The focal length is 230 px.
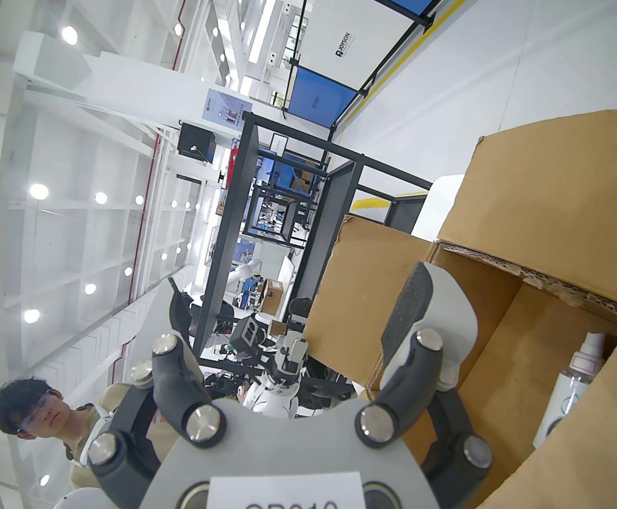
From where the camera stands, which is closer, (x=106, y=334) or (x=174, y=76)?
(x=174, y=76)

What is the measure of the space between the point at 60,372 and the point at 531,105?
5.30 meters

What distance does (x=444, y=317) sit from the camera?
0.248 ft

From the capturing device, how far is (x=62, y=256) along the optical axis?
3287 mm

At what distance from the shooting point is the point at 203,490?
4.6cm

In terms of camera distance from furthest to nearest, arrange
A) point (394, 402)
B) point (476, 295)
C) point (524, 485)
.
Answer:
point (476, 295) > point (524, 485) > point (394, 402)

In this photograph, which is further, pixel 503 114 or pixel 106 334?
pixel 106 334

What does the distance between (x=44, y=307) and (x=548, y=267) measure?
4901 mm

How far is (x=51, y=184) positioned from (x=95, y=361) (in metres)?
2.74

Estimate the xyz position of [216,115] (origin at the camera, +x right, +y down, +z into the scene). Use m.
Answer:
(-1.063, -1.702, 2.799)

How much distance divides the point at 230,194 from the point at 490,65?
1.59 m

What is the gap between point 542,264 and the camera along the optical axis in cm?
15.7

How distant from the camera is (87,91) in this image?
251.9cm

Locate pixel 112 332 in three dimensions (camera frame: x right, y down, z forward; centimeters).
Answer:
(-333.9, 137.6, 400.8)

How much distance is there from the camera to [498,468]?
260mm

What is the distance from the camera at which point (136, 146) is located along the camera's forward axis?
13.136 feet

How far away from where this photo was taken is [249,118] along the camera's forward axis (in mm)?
604

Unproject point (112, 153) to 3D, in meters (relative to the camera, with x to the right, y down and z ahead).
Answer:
(-3.175, -1.699, 3.733)

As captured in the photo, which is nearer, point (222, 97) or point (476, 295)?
point (476, 295)

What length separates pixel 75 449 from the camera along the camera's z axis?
707mm

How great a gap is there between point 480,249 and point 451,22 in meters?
2.41

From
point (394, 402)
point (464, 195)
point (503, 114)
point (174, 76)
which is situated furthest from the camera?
point (174, 76)

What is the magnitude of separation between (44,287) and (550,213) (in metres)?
4.77
